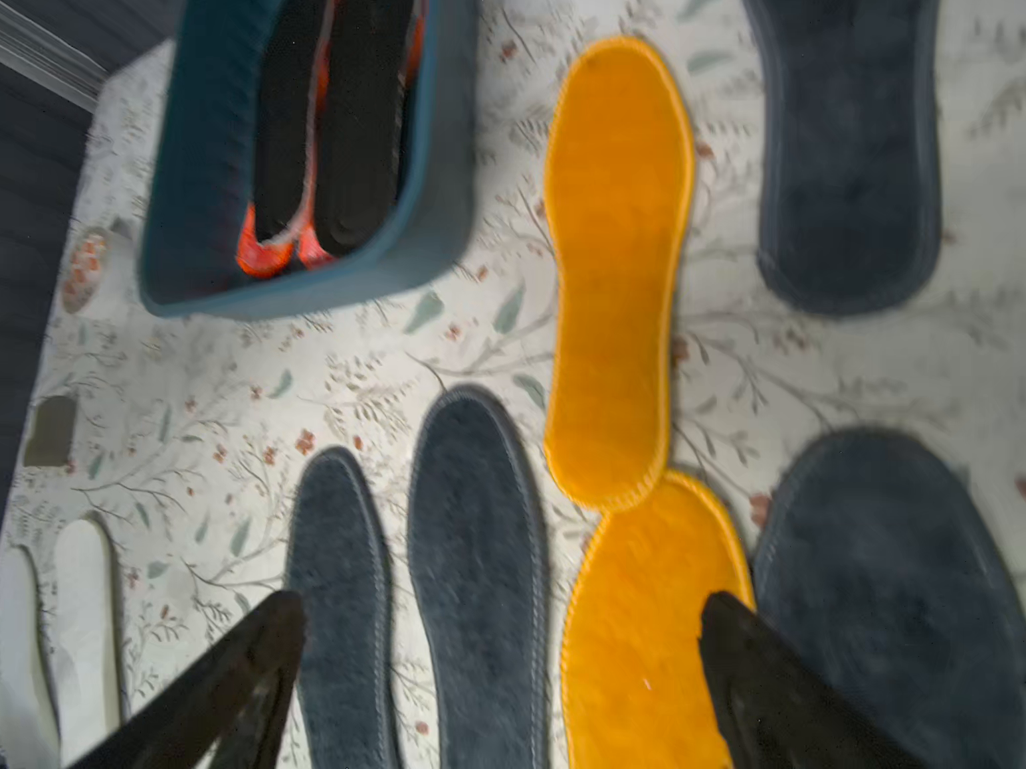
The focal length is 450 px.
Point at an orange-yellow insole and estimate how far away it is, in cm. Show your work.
Location: (620, 150)
Opposite edges: (588, 506), (632, 38)
Apparent size = √((632 - 588)² + (506 - 38)²) = 470 px
Actual size ≈ 23.5 cm
Depth = focal length · actual size / apparent size = 450 · 23.5 / 470 = 22.5 cm
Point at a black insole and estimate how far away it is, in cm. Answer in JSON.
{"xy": [359, 150], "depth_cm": 30.0}
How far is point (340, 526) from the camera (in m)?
0.274
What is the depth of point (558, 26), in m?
0.279
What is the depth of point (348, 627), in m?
0.257
